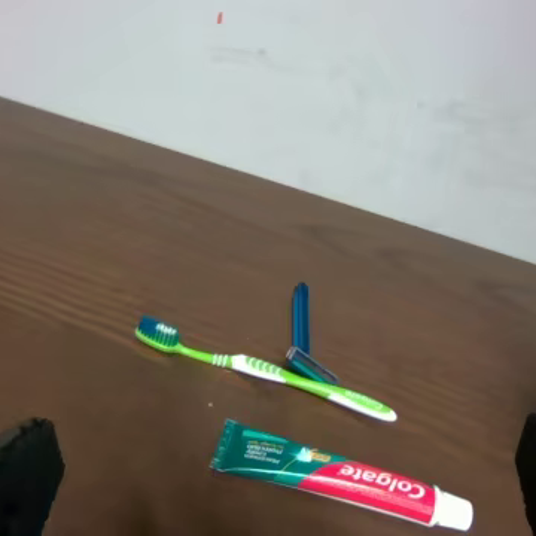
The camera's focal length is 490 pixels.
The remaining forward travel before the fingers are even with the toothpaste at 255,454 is 0.125m.
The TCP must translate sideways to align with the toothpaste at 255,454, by 0.012m to the left.
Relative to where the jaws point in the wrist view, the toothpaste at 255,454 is 0.138m down.
